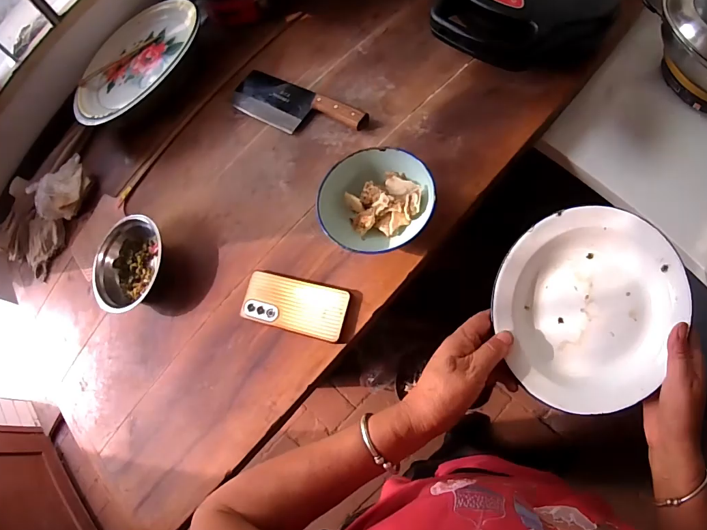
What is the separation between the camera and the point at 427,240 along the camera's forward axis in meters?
0.60

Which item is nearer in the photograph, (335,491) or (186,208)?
(335,491)

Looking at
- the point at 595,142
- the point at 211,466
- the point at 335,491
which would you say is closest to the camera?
the point at 335,491

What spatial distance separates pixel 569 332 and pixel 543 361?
39mm

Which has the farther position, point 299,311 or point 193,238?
point 193,238

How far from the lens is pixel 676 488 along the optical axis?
25.2cm

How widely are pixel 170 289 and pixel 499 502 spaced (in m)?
0.61

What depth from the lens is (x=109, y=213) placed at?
766mm

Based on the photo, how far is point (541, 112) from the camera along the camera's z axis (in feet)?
1.99

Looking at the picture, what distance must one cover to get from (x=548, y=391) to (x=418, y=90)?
0.55 m

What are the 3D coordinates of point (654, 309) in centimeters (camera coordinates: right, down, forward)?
(28.6, 4.3, 32.3)

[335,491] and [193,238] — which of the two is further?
[193,238]

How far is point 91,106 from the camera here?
0.75m

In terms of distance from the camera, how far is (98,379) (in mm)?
669

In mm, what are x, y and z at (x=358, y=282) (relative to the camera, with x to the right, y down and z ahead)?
(7, 25, 604)

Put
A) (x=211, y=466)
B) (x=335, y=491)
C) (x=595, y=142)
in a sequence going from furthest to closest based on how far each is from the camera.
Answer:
(x=595, y=142) > (x=211, y=466) > (x=335, y=491)

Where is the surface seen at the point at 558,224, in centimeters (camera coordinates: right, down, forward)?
(19.7, -4.0, 37.1)

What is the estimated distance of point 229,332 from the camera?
0.63 meters

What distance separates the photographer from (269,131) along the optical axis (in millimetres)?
720

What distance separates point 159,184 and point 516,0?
73.2cm

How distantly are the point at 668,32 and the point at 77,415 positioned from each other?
1.34m

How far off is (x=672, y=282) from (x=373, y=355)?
105.4cm

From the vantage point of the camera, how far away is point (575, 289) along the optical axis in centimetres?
37.1
